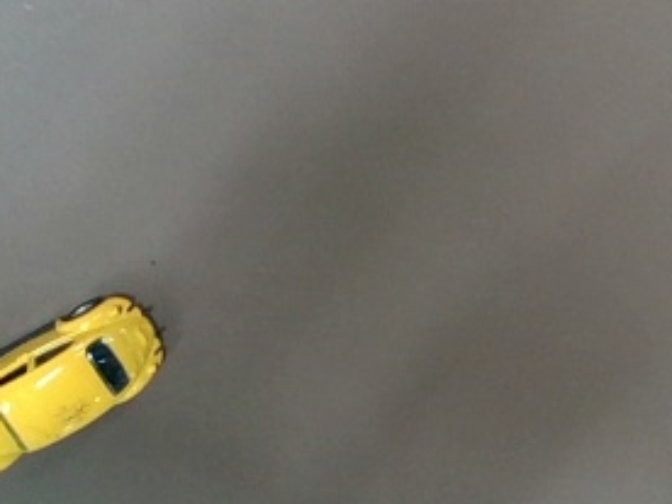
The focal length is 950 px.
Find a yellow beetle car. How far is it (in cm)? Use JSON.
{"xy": [81, 366], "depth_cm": 40.3}
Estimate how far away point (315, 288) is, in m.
0.458
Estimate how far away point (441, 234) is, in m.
0.466
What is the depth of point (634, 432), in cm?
52.2
